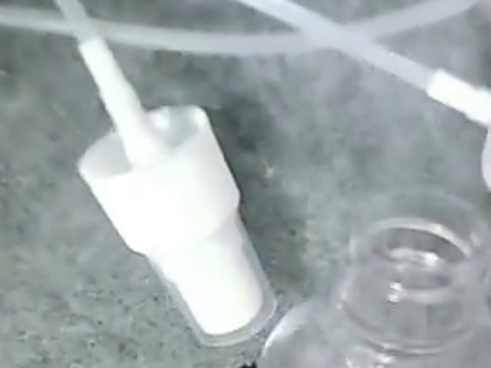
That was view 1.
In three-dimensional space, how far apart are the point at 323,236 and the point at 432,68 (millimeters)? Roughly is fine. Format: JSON {"result_mm": 40}
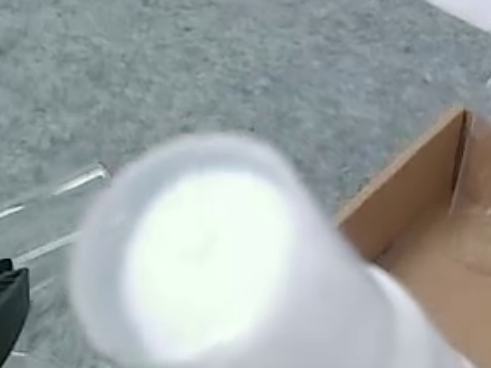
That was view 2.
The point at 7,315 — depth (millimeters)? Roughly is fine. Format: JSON {"result_mm": 213}
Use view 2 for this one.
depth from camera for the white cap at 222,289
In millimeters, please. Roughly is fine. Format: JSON {"result_mm": 71}
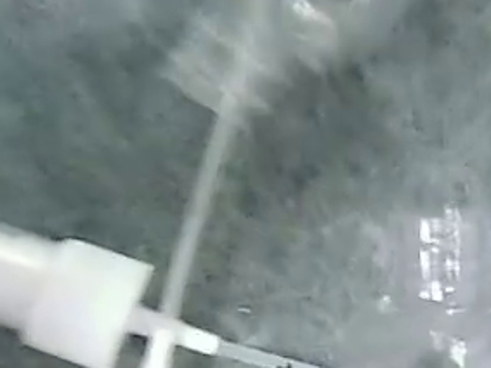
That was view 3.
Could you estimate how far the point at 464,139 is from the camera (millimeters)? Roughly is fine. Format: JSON {"result_mm": 165}
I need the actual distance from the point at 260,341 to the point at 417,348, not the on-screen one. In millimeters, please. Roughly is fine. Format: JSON {"result_mm": 34}
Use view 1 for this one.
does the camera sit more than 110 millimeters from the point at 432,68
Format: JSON {"result": true}
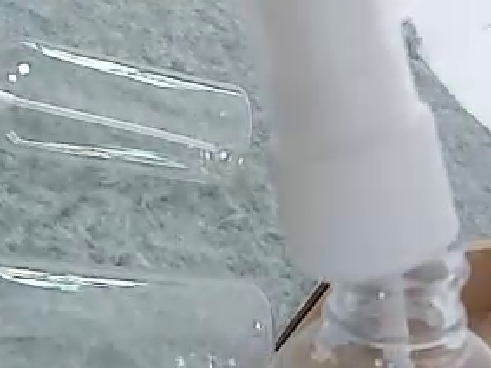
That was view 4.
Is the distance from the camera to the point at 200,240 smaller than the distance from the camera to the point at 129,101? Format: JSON {"result": true}
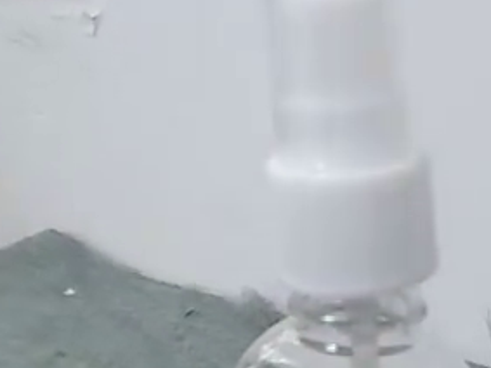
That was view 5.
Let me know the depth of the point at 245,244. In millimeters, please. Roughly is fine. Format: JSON {"result_mm": 550}
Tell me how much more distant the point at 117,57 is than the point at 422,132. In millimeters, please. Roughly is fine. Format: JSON {"result_mm": 156}
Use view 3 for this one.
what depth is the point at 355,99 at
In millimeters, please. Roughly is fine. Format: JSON {"result_mm": 168}
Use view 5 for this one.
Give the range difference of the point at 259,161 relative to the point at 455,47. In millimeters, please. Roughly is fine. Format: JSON {"result_mm": 114}
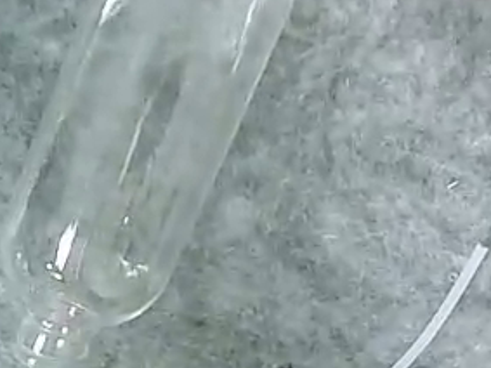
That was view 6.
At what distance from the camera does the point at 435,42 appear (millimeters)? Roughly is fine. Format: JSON {"result_mm": 200}
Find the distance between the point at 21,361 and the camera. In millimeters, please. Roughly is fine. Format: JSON {"result_mm": 243}
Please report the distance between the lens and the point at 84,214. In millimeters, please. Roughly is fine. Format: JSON {"result_mm": 231}
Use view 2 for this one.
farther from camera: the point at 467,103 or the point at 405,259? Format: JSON {"result": "point at 467,103"}
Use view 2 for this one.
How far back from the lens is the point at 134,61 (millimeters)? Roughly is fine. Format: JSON {"result_mm": 479}
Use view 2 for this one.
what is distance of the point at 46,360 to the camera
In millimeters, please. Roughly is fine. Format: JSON {"result_mm": 334}
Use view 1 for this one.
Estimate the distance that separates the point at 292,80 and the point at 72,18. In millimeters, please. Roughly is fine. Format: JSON {"result_mm": 39}
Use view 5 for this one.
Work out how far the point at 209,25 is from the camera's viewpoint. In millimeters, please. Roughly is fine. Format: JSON {"result_mm": 521}
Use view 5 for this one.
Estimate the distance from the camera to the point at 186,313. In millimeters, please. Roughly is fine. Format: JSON {"result_mm": 550}
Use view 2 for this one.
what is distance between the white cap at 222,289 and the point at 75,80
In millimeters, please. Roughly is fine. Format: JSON {"result_mm": 411}
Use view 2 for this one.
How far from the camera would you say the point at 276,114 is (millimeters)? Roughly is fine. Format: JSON {"result_mm": 445}
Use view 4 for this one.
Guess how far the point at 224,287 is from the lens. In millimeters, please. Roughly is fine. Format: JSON {"result_mm": 308}
